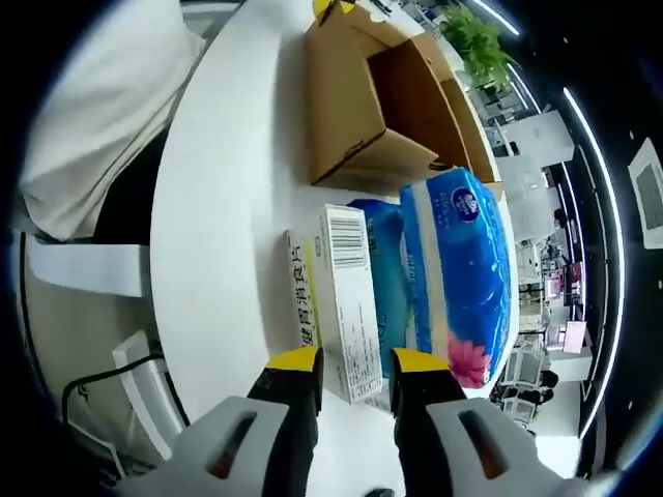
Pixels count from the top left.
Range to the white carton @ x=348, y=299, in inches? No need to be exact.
5
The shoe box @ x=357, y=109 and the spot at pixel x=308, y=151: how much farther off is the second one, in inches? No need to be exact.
2
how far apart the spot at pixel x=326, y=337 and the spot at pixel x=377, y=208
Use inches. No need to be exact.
4
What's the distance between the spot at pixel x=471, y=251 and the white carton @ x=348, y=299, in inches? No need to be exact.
3
